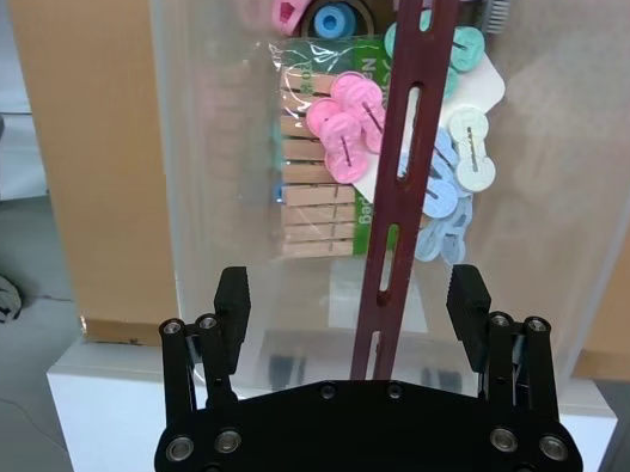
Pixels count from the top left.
Compute the depth of the basket at <213, 124> in camera coordinates.
310 millimetres
Find the depth of the spot at <595, 350>.
409 millimetres
Compute the depth of the handle at <409, 124> in camera coordinates.
165 millimetres
From the camera, how far is the spot at <364, 322>?
201 millimetres
How far from the camera would you say the spot at <173, 178> is?
198 millimetres
How far into the scene is the spot at <133, 288>, counting from the camera?
421 millimetres
